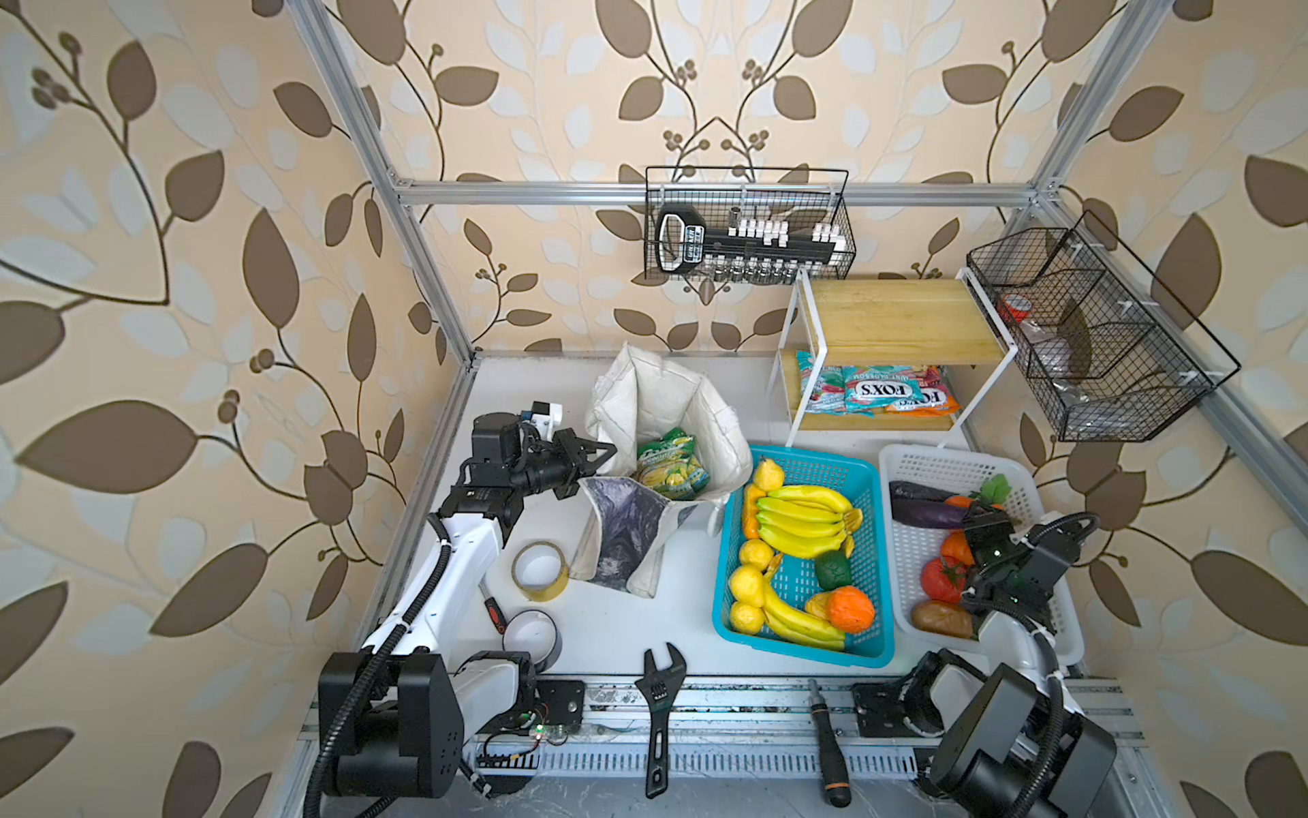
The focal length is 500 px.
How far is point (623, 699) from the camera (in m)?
0.767
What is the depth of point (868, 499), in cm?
88.5
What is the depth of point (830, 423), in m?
0.894
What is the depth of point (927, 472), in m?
0.953
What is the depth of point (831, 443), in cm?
106.2
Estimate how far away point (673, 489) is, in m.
0.865
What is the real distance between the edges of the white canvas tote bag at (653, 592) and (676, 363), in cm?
40.2
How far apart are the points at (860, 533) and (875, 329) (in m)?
0.353
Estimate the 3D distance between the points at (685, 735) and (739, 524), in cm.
34.0
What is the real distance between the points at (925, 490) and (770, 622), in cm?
39.9
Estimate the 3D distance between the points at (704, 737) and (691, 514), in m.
0.326
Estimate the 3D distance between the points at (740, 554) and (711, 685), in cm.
20.8
